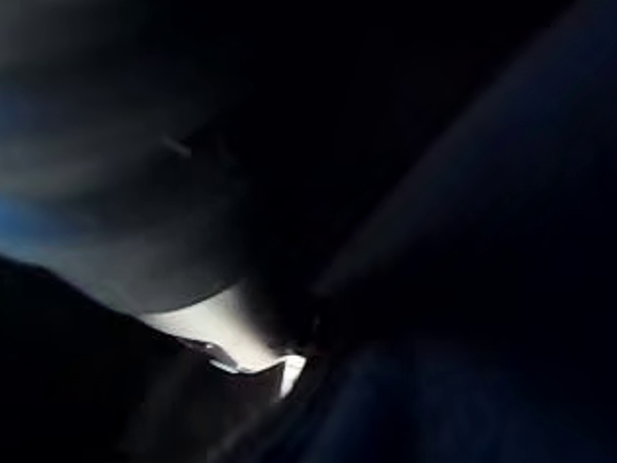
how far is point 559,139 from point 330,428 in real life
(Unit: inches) 1.9 in
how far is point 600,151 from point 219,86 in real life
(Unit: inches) 1.9 in
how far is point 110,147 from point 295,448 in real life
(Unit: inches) 1.7 in
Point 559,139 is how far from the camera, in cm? 7.5 cm
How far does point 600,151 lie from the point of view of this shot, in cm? 7.2 cm
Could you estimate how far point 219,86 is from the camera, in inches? 3.0 in
